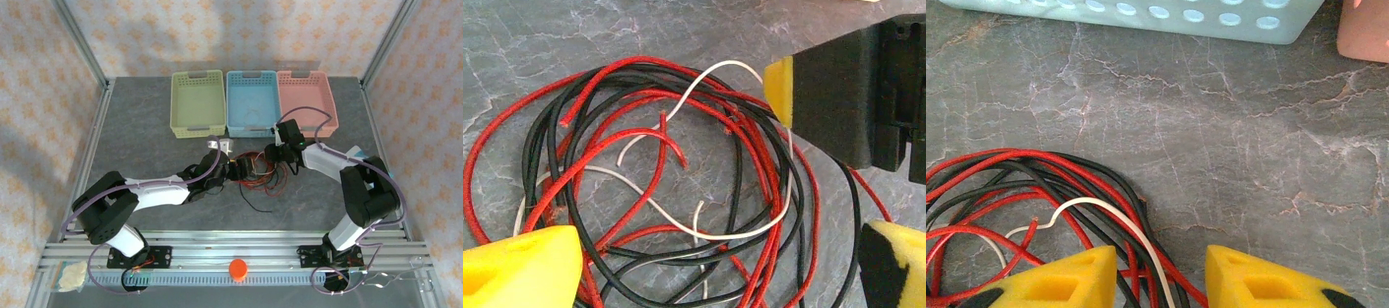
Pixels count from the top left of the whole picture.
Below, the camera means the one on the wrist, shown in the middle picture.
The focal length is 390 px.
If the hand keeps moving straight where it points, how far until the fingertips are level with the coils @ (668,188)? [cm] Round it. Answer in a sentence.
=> The approach-axis offset between the TCP and the coils @ (668,188) is 9 cm.
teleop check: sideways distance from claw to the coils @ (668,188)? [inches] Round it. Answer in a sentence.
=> The side offset from the fingertips to the coils @ (668,188) works out to 1 in left.
